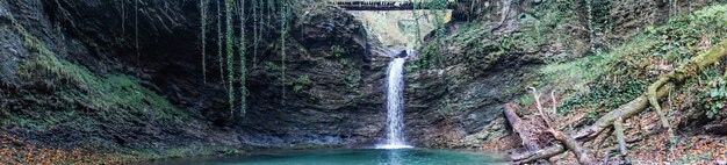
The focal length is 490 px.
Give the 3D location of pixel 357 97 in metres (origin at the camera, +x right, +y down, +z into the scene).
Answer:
(-0.29, 0.66, 22.28)

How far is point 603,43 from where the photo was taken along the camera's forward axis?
718 inches

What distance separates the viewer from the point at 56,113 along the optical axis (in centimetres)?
1284

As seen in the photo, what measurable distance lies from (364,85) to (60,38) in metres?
12.2

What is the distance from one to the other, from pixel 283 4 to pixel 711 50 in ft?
48.9

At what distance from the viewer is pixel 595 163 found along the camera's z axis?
8.21 metres

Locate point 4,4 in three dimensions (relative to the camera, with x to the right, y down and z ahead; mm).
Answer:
(-9108, -1986, 12484)

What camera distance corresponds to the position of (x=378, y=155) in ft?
53.4

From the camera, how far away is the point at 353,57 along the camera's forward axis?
22.8 m

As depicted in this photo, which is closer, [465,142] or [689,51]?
[689,51]

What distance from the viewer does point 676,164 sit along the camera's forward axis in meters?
7.06

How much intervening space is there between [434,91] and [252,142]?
8088 millimetres

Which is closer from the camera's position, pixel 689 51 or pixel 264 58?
pixel 689 51

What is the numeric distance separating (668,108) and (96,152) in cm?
1321

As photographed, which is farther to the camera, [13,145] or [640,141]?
[13,145]

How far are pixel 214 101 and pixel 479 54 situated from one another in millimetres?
11202

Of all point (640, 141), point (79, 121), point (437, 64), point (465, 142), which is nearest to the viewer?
point (640, 141)

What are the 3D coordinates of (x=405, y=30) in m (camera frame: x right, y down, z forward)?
(3.57, -4.36, 41.53)

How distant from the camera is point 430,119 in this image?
21.3 m

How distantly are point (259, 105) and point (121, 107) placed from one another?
6.64 metres

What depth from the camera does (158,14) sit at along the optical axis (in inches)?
677

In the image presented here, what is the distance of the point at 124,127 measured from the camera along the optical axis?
14820 millimetres

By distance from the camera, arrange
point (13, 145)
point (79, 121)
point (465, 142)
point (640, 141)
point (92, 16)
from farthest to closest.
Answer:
point (465, 142) > point (92, 16) > point (79, 121) > point (13, 145) > point (640, 141)
